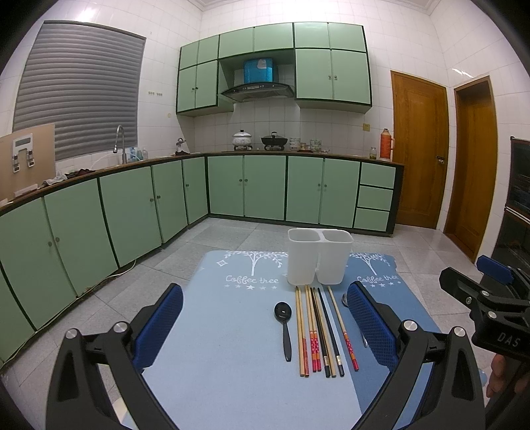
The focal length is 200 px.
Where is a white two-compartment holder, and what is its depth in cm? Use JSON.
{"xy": [321, 251], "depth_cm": 43.8}
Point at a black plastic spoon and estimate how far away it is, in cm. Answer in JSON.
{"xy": [282, 309], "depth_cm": 38.3}
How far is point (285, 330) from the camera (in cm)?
33.6
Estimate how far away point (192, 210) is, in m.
2.067
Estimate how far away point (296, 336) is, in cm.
32.8
